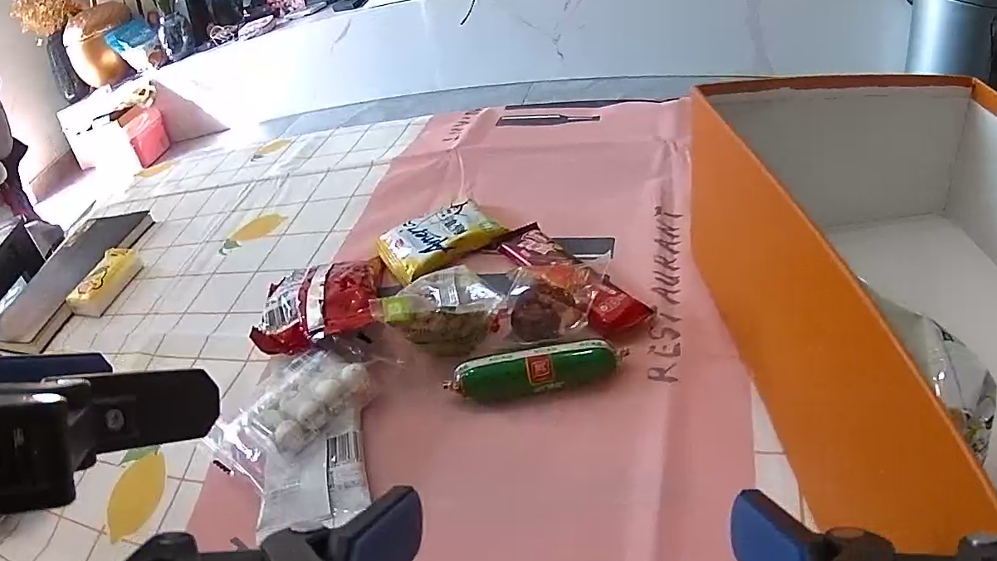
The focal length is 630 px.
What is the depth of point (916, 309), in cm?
34.2
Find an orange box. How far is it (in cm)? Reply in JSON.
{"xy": [763, 290], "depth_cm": 27.6}
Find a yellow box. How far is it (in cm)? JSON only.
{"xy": [103, 282], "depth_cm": 43.7}
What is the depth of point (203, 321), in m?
0.41
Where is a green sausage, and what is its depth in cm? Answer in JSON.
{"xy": [539, 373], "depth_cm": 31.5}
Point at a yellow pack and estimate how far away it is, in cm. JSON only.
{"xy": [435, 236], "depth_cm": 41.5}
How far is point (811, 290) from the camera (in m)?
0.23
